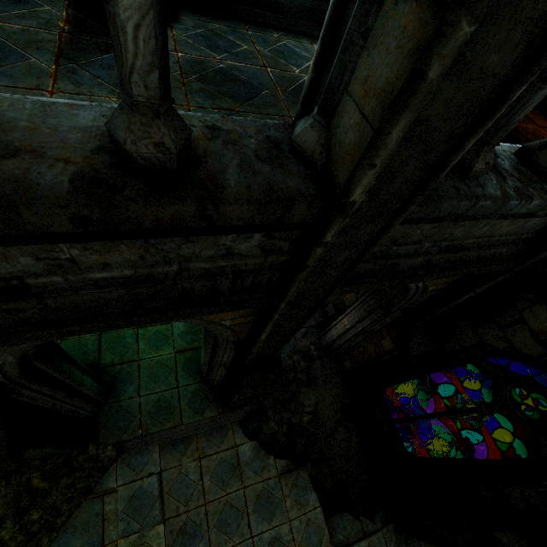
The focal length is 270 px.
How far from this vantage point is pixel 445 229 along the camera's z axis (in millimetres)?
2529

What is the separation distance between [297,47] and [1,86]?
15.6ft

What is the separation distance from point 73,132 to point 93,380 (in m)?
5.16

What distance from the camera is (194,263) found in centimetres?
187

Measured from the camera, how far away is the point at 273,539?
218 inches

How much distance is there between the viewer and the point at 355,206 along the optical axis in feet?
4.70

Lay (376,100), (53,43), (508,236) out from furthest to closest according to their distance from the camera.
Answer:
(53,43)
(508,236)
(376,100)

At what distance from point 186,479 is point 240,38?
8.50m

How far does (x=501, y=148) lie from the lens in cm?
253

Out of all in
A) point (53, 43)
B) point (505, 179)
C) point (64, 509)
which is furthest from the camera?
point (64, 509)

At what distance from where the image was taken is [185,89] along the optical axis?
3.48m

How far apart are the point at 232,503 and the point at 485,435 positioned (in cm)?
767

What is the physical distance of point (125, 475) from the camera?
17.9 feet

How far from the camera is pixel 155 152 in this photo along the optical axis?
4.00 ft

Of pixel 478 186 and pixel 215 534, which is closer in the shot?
pixel 478 186

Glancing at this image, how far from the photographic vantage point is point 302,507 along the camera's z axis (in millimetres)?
5918

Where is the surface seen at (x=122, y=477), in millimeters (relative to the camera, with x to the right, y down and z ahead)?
(-2997, 4050, 5434)

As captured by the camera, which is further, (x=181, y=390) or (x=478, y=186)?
(x=181, y=390)

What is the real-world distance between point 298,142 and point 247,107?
260 cm

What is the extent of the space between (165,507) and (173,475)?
50 centimetres

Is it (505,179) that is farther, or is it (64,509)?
(64,509)

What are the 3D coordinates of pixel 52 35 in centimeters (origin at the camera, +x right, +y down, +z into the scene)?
(-272, -294, 337)

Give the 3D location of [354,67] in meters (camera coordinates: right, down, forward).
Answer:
(0.36, -0.93, 1.23)
